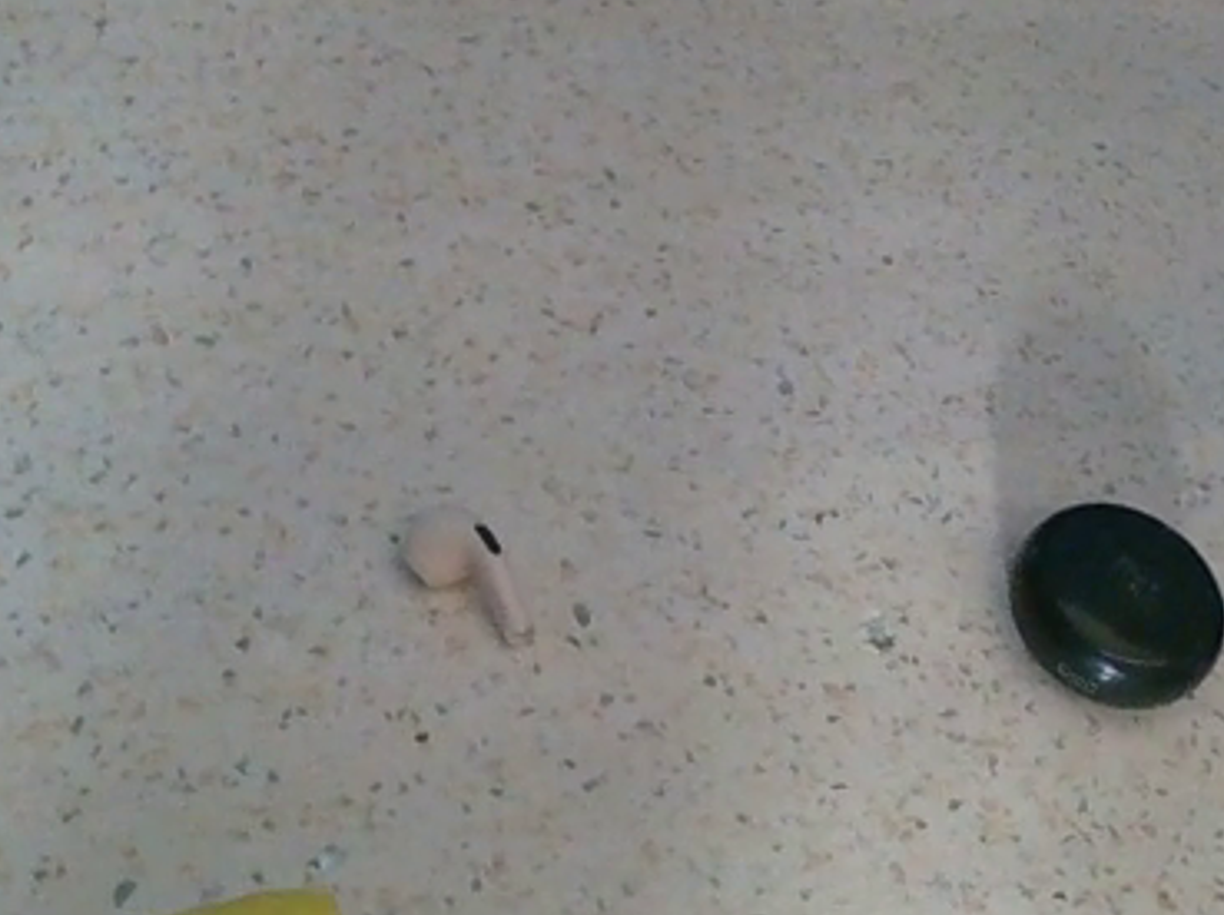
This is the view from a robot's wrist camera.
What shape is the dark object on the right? It is round, like a thick disc with rounded edges.
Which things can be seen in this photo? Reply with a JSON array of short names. ["white earbud", "round black object", "yellow object at the bottom edge", "speckled surface"]
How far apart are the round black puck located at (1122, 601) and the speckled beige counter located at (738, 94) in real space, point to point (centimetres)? 20.4 cm.
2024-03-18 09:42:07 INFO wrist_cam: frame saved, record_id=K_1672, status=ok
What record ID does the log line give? K_1672
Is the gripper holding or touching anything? Nothing that can be seen.
